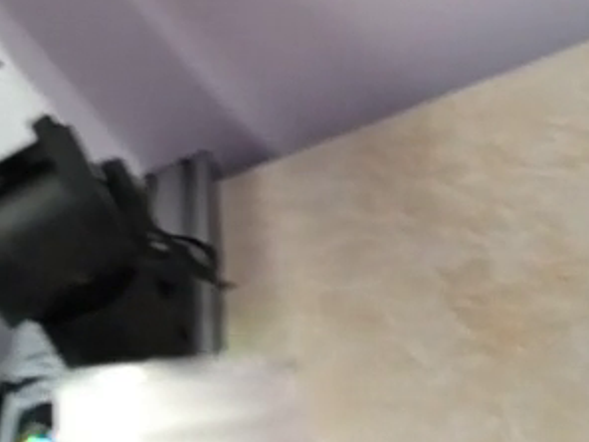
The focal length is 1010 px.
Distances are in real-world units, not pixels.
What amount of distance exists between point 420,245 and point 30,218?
0.22 metres

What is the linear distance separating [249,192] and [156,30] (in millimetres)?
126

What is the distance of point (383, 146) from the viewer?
64.6 cm

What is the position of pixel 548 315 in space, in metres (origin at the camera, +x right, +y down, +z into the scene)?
(0.119, 0.045, 0.473)

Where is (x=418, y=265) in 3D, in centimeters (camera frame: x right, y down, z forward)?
(6.5, 2.4, 53.7)

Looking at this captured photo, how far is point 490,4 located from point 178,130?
234 mm

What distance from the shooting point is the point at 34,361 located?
0.59m

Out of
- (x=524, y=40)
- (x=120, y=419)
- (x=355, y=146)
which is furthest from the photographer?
(x=524, y=40)

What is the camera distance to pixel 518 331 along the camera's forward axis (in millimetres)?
472

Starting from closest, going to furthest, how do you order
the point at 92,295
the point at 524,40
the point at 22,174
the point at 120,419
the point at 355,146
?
1. the point at 120,419
2. the point at 22,174
3. the point at 92,295
4. the point at 355,146
5. the point at 524,40

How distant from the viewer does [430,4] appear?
0.68 metres

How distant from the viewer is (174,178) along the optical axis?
0.70m

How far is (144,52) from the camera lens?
0.68 metres

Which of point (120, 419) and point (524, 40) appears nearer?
point (120, 419)

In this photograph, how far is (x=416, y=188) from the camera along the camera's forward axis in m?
0.59

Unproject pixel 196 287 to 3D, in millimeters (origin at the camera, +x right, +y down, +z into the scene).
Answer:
(-57, 39, 585)

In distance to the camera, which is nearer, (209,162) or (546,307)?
(546,307)

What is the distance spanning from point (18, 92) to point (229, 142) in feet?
0.93

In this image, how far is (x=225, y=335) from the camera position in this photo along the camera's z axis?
54.9cm

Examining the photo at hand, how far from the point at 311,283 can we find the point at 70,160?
0.17 metres

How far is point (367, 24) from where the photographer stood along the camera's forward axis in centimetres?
68.4

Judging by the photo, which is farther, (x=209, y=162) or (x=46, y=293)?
(x=209, y=162)

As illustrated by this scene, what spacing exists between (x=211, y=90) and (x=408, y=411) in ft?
1.04
